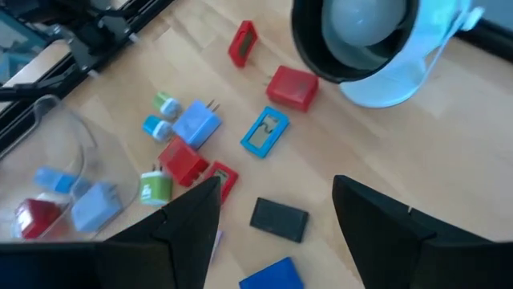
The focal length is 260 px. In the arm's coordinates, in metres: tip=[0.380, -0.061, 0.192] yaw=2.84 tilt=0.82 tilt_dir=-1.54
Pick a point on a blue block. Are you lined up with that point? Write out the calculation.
Blue block: pixel (97, 207)
Going straight down, the gripper lands at: (326, 229)
Offset right in the picture ≈ -0.302 m
Offset up in the picture ≈ 0.033 m
Picture right, in the arm's axes = (cos(yaw), sin(yaw)) = (cos(2.84), sin(2.84)) = (-0.955, 0.297)
Picture up, in the arm's axes = (-sin(yaw), cos(yaw)) = (-0.297, -0.955)
Move = offset right * picture right + offset up * picture up = -0.302 * (-0.955, 0.297) + 0.033 * (-0.297, -0.955) = (0.279, -0.121) m
Goal = tip + move = (0.380, -0.061) + (0.279, -0.121) = (0.659, -0.182) m
Length of the move = sqrt(0.279^2 + (-0.121)^2) = 0.304 m
Lined up (within 0.02 m)? 0.304 >= 0.02, so no
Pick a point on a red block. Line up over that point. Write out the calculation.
Red block: pixel (292, 87)
Going straight down, the gripper lands at: (326, 229)
Offset right in the picture ≈ -0.022 m
Offset up in the picture ≈ 0.174 m
Picture right, in the arm's axes = (cos(yaw), sin(yaw)) = (cos(2.84), sin(2.84)) = (-0.955, 0.297)
Picture up, in the arm's axes = (-sin(yaw), cos(yaw)) = (-0.297, -0.955)
Move = offset right * picture right + offset up * picture up = -0.022 * (-0.955, 0.297) + 0.174 * (-0.297, -0.955) = (-0.031, -0.173) m
Goal = tip + move = (0.380, -0.061) + (-0.031, -0.173) = (0.349, -0.234) m
Length of the move = sqrt((-0.031)^2 + (-0.173)^2) = 0.176 m
Lined up before the move (within 0.02 m)? 0.176 >= 0.02, so no
